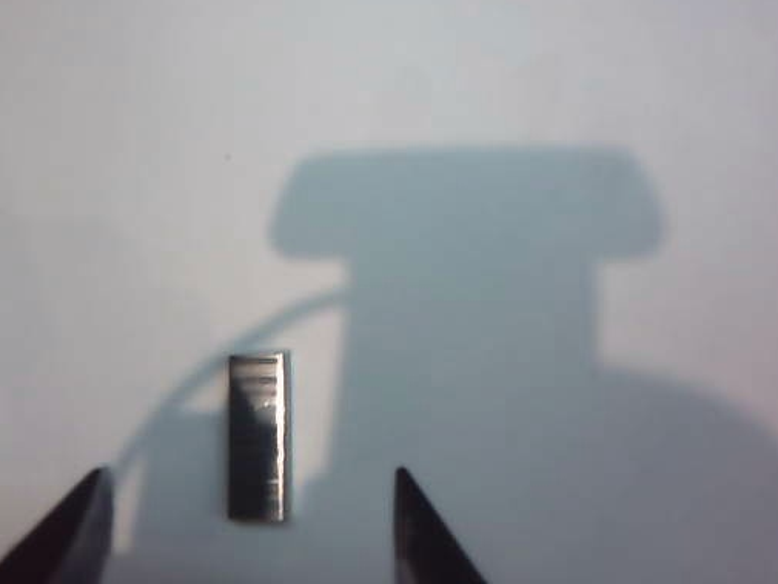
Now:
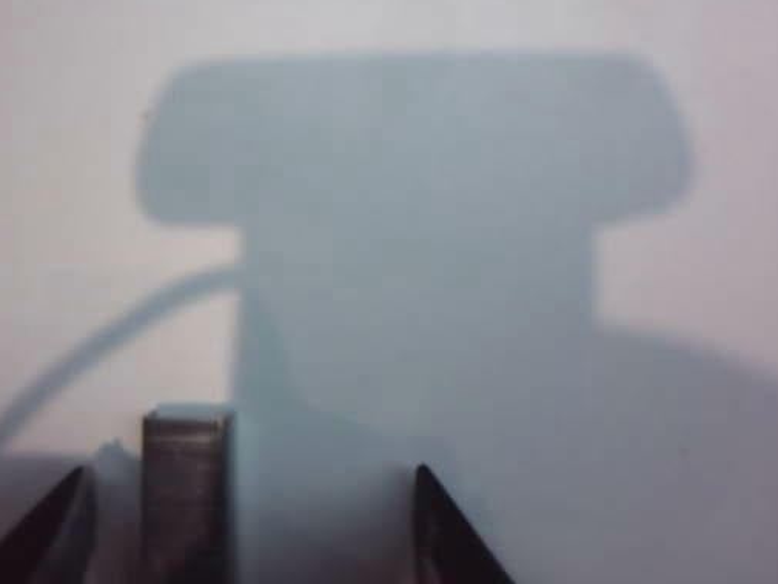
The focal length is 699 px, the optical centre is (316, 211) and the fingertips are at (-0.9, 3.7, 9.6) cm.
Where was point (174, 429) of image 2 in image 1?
[249, 362]
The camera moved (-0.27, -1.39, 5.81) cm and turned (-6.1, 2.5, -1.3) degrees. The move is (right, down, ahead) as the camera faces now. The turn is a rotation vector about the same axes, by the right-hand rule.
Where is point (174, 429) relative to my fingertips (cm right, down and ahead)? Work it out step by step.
Same point in image 1: (249, 362)
Lens distortion: small
Without the rotation = (249, 362) rotated by (6.1, -2.5, 1.3) degrees = (217, 284)
Shift in y = 284 - 429 = -145 px
Pixels from centre = 284 - 211 = 73 px
Depth = (focal length * move down - pixels from centre * move ahead) / shift = (699 * (-1.39) - 73 * 5.81) / (-145) = (-971.61 - 424.13) / (-145) = -1395.74 / (-145) = 9.6 cm
Right of the camera = (x - centre x) * depth / focal length = (174 - 316) * 9.6 / 699 = -2.0 cm
Down from the camera = (y - centre y) * depth / focal length = (429 - 211) * 9.6 / 699 = 3.0 cm
Offset = (right, down, depth) - fingertips = (-2.0, 3.0, 9.6) - (-0.9, 3.7, 9.6) = (-1.1, -0.7, 0.0) cm
Between the fingers? yes
